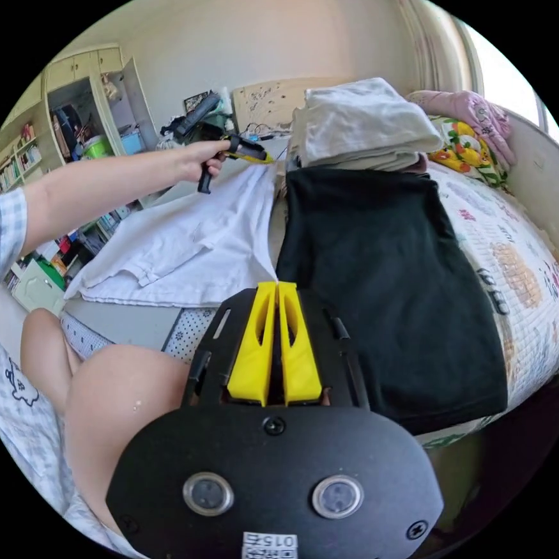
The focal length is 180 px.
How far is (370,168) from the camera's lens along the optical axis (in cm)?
43.1

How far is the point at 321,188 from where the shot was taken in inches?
16.07

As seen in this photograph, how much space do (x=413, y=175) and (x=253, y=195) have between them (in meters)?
0.49

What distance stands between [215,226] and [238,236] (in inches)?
3.63

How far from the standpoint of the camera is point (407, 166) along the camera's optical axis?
0.41m

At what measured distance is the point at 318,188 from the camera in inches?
16.10

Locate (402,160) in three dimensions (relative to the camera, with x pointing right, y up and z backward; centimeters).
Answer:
(34.6, 34.6, -38.7)

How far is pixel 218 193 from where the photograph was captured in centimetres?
59.0

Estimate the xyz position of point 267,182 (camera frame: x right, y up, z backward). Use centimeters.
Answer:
(-4.0, 32.0, -55.6)

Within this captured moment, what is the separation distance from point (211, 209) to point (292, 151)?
32.5 centimetres

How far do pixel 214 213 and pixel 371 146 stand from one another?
480 mm

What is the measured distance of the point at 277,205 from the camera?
50.8 cm

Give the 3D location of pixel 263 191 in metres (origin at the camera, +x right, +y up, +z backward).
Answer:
(-0.048, 0.266, -0.520)

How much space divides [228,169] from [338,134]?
64.9 centimetres

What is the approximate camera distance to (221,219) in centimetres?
47.2

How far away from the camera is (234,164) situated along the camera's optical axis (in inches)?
37.03

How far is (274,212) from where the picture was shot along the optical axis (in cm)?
48.5
